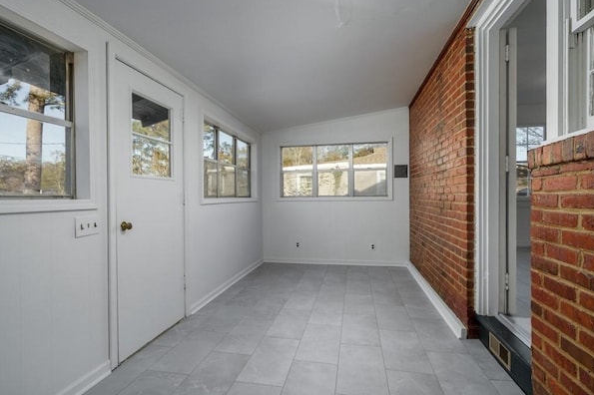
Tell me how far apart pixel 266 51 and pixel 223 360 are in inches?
100

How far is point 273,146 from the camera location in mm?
5231

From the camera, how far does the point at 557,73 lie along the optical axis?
131 cm

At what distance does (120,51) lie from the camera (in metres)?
2.08

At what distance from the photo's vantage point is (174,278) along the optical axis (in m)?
2.66

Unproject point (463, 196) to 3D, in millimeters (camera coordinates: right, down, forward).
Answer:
(1397, -11, 2341)

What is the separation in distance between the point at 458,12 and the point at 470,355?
2602 millimetres

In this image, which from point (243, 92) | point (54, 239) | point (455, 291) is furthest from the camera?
point (243, 92)

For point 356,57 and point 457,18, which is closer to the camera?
point 457,18

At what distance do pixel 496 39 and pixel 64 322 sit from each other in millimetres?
3560

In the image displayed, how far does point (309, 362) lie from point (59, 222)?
1.87 m

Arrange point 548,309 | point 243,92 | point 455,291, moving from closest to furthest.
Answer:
1. point 548,309
2. point 455,291
3. point 243,92

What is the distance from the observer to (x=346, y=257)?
16.1 ft

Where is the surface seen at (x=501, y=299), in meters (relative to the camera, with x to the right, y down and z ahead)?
(1.65, 0.83, 2.24)

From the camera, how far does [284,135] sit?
5.19 metres

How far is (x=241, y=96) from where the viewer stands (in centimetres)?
344

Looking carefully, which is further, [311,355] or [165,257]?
[165,257]

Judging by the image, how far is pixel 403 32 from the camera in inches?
93.5

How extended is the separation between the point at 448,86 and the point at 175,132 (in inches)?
106

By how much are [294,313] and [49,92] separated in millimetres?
2639

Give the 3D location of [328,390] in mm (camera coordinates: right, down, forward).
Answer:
(197, 1202, 1716)

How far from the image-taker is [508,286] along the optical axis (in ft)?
7.37

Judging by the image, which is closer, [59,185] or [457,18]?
[59,185]
